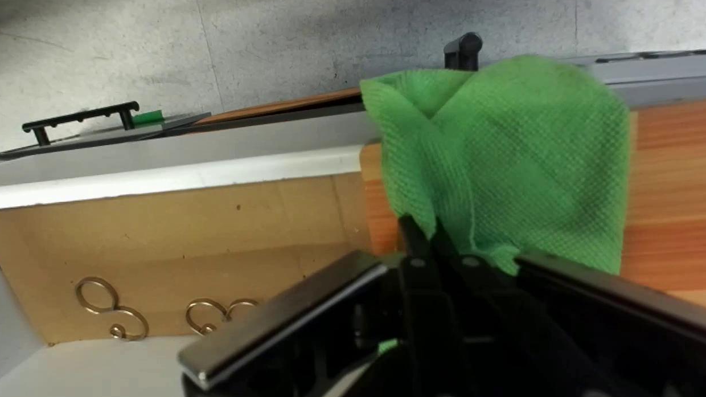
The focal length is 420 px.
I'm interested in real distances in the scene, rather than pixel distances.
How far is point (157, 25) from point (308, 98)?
0.354 meters

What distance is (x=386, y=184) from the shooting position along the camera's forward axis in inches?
6.64

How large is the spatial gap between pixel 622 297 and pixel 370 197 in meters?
0.103

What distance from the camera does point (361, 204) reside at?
0.908 feet

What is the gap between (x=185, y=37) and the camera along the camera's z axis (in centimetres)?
78.5

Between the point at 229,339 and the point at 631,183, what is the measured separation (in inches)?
6.41

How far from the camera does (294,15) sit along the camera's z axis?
0.730 metres

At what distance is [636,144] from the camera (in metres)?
0.162

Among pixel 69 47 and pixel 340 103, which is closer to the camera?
pixel 340 103

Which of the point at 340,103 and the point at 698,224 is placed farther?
the point at 340,103

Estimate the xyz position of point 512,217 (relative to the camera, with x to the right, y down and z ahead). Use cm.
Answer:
(6.5, 0.8, 17.0)

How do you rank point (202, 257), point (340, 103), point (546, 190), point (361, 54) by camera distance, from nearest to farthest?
point (546, 190), point (202, 257), point (340, 103), point (361, 54)

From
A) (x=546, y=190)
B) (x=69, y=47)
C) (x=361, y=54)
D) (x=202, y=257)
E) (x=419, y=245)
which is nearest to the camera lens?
(x=419, y=245)

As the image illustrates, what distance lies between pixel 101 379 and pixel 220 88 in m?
0.597

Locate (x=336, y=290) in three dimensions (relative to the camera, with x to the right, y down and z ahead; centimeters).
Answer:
(-0.4, 2.4, 10.9)

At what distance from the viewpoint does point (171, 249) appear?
0.329m

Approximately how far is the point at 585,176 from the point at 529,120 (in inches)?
1.20

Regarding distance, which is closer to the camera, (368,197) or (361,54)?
(368,197)

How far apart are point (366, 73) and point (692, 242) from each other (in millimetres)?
625

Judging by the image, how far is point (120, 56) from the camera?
822 millimetres

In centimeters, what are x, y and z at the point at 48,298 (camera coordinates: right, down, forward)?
(-26.7, 8.8, 36.9)

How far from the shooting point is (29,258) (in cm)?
35.7

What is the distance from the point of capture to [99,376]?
0.332 meters
